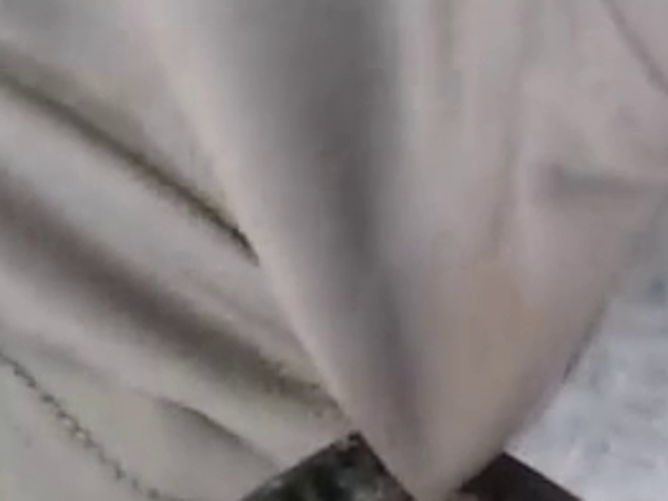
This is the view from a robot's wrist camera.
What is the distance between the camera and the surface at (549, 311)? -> 129 millimeters
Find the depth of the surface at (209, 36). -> 123 millimeters
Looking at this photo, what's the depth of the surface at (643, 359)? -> 143 millimeters
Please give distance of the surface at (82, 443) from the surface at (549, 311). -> 60 millimeters
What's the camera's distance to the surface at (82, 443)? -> 146 millimeters
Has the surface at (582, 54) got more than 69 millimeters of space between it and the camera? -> Yep
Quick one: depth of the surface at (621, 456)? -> 150 millimeters
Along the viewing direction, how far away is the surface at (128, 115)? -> 133 millimeters
